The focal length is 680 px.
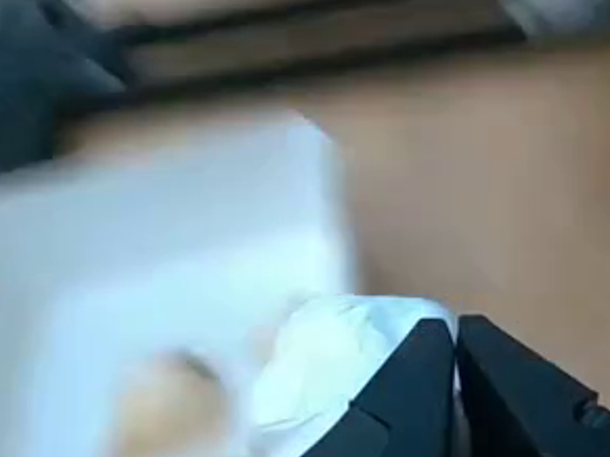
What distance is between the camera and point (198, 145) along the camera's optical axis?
0.309 metres

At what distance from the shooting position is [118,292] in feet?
1.171

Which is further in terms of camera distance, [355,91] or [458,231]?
[355,91]

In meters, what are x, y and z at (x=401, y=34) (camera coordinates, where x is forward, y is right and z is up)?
(0.386, 0.056, 0.111)

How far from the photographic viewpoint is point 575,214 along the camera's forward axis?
29.9 centimetres

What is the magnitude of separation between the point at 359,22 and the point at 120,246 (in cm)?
18.6

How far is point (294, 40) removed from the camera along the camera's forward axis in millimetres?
412

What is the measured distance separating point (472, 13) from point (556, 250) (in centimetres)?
15.6

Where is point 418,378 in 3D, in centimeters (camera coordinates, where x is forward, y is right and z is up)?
(8.0, 1.4, -1.8)

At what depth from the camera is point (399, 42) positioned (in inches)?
15.12

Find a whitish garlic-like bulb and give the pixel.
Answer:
(325, 372)

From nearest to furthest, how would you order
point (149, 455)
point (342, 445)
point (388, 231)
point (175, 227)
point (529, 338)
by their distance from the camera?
point (342, 445)
point (529, 338)
point (149, 455)
point (388, 231)
point (175, 227)

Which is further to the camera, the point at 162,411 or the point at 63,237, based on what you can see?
the point at 63,237

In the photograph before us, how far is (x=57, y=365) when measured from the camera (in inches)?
13.60

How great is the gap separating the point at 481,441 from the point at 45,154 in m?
0.390

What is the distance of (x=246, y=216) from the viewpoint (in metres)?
0.350

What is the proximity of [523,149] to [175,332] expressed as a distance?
191mm

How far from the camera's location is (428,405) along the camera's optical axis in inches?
2.86
